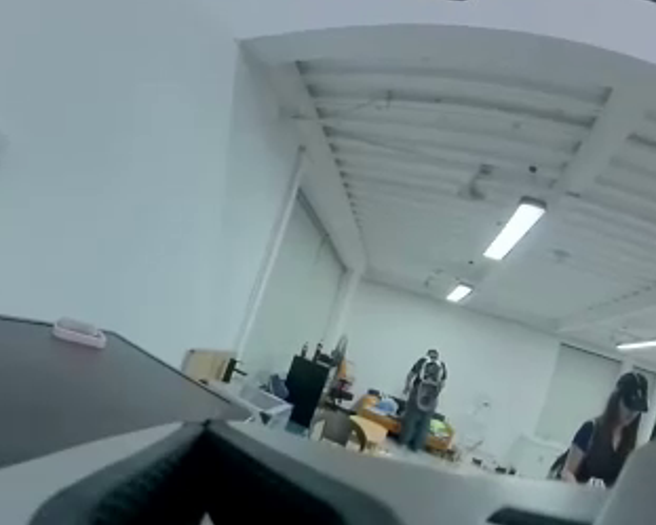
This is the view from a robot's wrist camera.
> How much further from the lens than the surface at (264, 270) is the surface at (403, 365)?
[A] 3.62 m [B] 5.71 m
A
> Calculate the distance from the surface at (403, 365) to the surface at (264, 270).
[A] 9.41 m [B] 4.43 m
B
> Looking at this photo, is the surface at (123, 123) or the surface at (98, 361) farther from where the picture was taken?
[A] the surface at (98, 361) [B] the surface at (123, 123)
B
